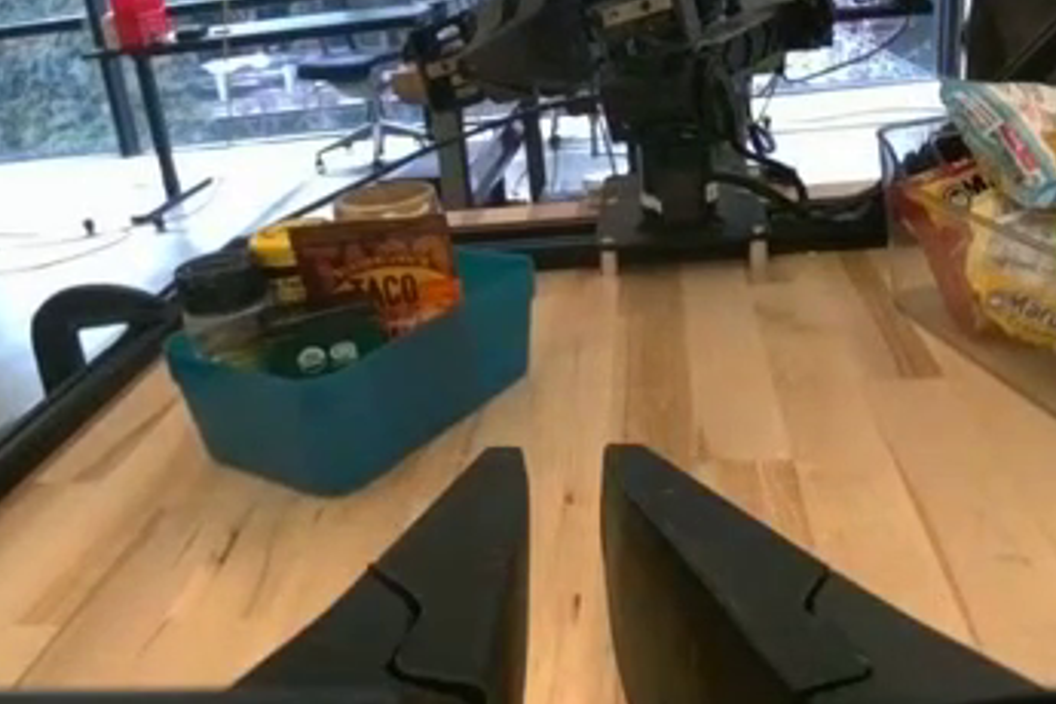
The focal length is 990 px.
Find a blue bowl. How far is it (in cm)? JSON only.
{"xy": [316, 433], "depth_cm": 46.7}
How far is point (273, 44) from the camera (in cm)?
456.8
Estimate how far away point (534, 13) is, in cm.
55.1
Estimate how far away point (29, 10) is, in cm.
482.5
